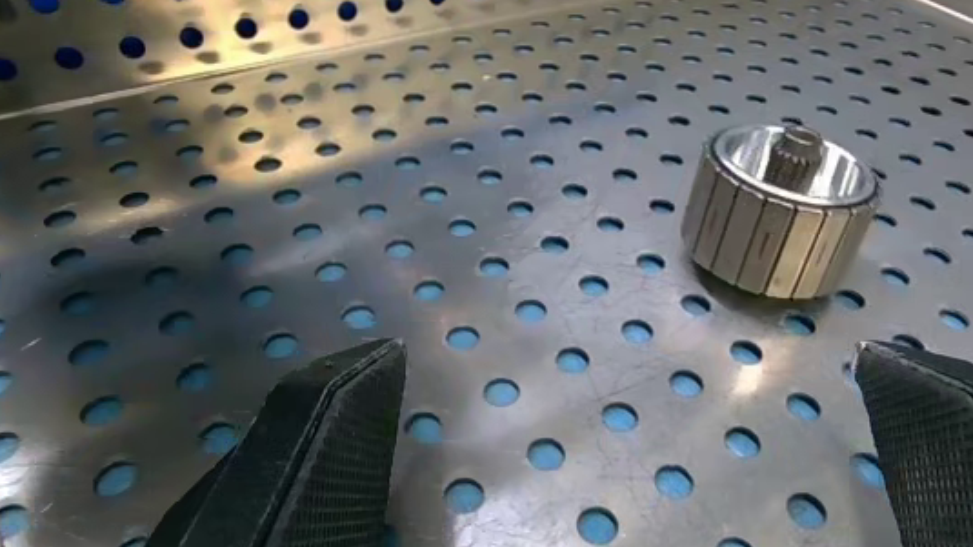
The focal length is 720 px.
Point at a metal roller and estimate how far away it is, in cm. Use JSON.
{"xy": [782, 202], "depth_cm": 13.8}
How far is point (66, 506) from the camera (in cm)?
11.1
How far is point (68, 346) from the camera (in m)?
0.136
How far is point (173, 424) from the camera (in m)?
0.124
